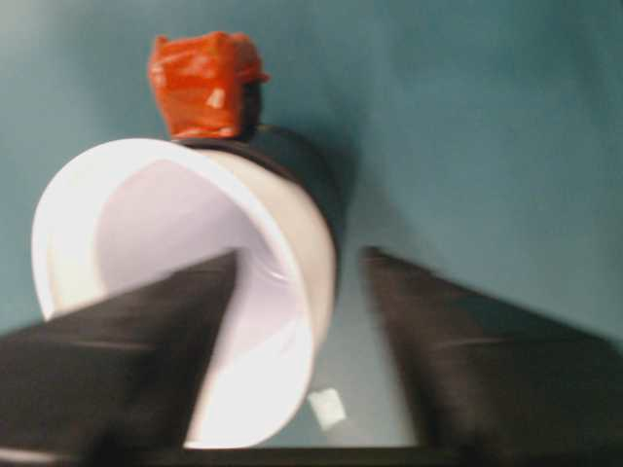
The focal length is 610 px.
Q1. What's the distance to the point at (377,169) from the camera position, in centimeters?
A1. About 22.2 cm.

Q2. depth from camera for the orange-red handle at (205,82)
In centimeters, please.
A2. Approximately 14.9 cm.

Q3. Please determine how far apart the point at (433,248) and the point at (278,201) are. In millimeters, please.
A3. I'd say 104 mm.

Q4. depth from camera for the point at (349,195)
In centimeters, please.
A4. 22.6 cm, roughly.

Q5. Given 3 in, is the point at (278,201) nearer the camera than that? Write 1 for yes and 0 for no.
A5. 0

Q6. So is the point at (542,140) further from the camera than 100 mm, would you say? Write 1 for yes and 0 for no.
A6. 1

